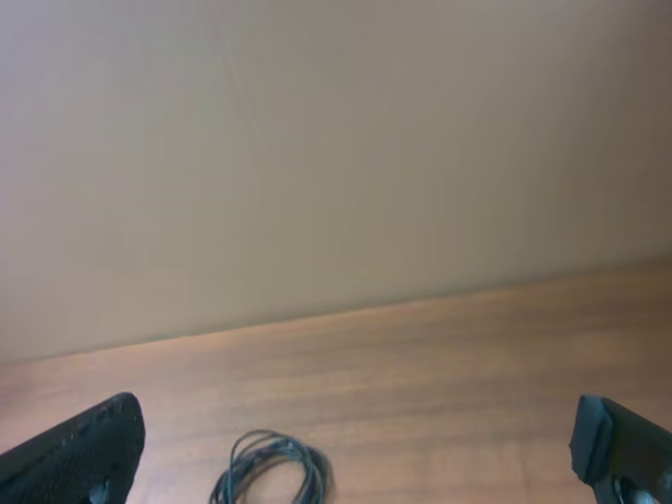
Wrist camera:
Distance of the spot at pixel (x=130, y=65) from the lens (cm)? It's roughly 62.3 centimeters from the lens.
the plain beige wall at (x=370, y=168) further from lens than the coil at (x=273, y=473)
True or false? true
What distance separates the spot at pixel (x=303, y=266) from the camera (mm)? Around 758 millimeters.
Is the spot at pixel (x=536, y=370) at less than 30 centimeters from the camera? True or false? false
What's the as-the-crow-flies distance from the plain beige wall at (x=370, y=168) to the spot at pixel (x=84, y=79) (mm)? Best guess: 411 millimeters.
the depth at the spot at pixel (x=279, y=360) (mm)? Looks like 714 millimeters.
